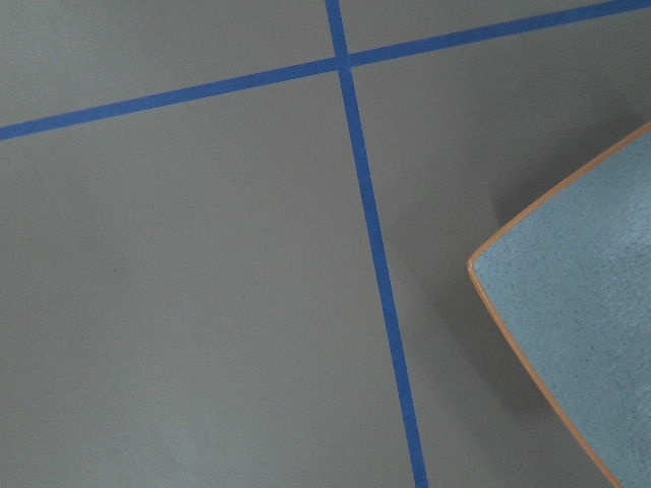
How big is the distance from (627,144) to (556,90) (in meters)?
0.08

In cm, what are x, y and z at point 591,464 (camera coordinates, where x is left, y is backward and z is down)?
(-20.9, -36.9, 17.2)

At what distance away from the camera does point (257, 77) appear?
363mm

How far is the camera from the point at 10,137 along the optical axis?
0.37 m

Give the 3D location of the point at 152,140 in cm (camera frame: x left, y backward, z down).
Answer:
(13.5, -36.8, -8.2)

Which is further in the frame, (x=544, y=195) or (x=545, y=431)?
(x=545, y=431)

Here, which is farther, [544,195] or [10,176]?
[10,176]

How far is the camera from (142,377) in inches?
14.93

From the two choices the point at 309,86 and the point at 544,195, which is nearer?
the point at 544,195

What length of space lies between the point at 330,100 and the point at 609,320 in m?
0.25

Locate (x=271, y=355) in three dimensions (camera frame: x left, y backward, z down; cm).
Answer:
(4.3, -37.4, 8.7)

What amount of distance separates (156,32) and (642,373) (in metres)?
0.43

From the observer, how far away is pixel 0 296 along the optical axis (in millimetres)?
380

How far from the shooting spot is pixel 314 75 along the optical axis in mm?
361

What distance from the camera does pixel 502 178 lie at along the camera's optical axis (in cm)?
36.0

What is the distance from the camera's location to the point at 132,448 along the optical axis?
0.38m

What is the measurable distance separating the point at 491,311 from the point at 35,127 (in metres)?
0.37

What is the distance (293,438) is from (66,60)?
347 mm

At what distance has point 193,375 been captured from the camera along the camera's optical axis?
378mm

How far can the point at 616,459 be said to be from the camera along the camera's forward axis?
314 millimetres

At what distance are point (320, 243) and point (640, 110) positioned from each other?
262 mm
